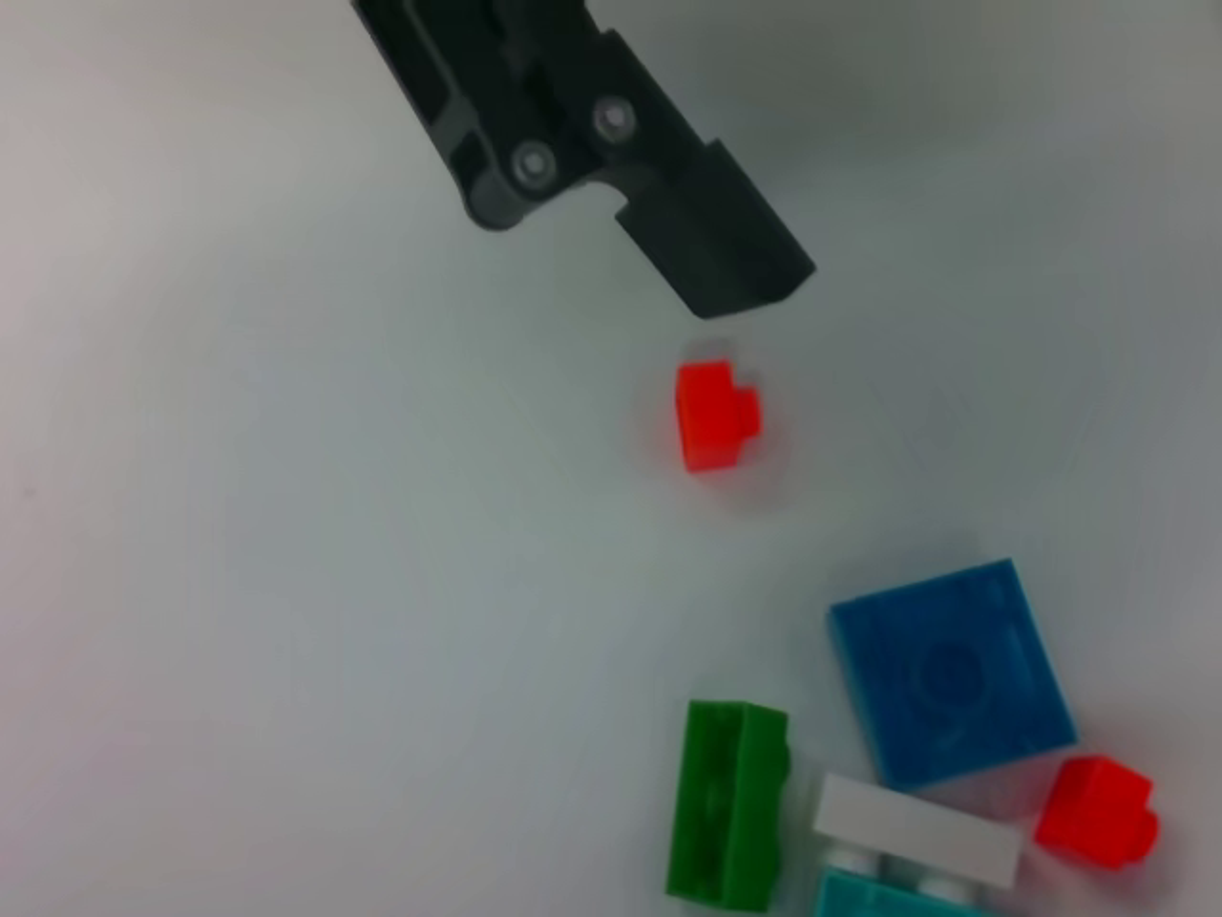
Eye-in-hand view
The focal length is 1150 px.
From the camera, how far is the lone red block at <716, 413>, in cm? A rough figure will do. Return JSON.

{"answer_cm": 20}

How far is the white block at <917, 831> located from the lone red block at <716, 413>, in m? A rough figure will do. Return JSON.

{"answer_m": 0.07}

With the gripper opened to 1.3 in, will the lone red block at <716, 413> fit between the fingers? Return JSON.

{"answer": true}

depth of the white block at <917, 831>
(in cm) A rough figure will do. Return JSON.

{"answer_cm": 18}

